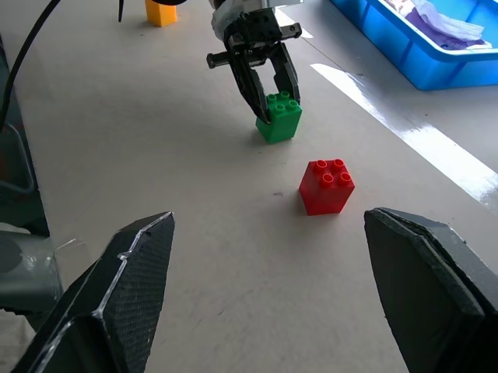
Input: To get to the green cube located at (285, 112), does the small red studded plastic cube located at (327, 186) need to travel up or down in the frame? Return JSON.
Output: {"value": "up"}
Input: Robot gripper fingers open to 9 centimeters: is the small red studded plastic cube located at (327, 186) narrow enough to fit between them? Return JSON.
Output: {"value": true}
